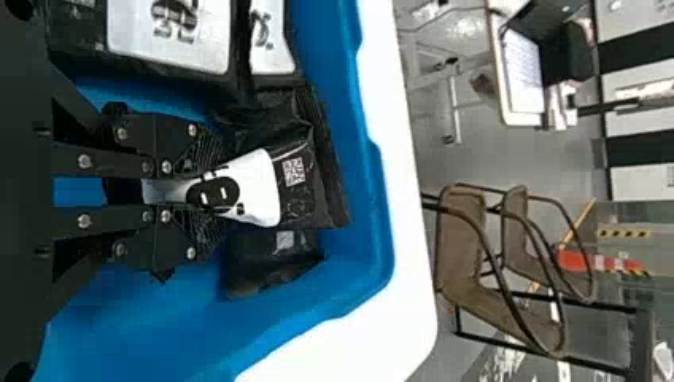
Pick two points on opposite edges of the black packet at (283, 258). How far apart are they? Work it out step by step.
Real size ≈ 8.8 cm
Endpoints: (222, 267), (321, 253)
Size in pixels = √((321 − 222)² + (267 − 253)²) = 100 px
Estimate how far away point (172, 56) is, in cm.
20.8
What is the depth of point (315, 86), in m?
0.300
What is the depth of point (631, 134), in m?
7.945
